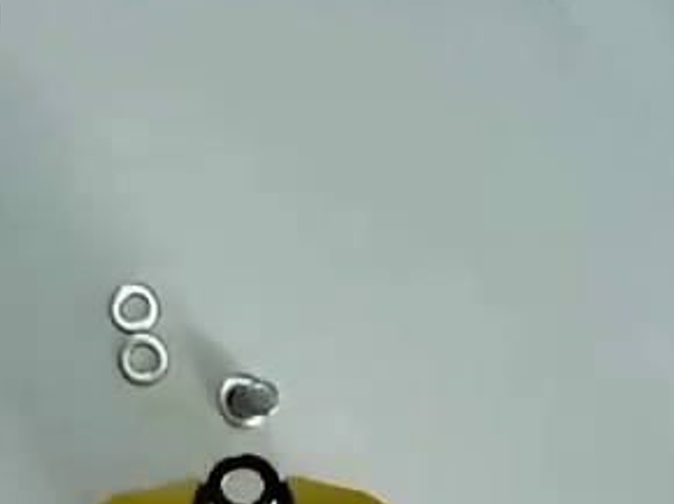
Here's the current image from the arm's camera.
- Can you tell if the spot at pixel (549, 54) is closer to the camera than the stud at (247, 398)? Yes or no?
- no
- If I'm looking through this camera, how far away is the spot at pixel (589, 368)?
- 22.2 cm
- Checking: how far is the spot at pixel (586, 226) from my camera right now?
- 24.8 cm
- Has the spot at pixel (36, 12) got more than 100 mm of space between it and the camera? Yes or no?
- yes
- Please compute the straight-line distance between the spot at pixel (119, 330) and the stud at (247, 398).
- 5.4 cm
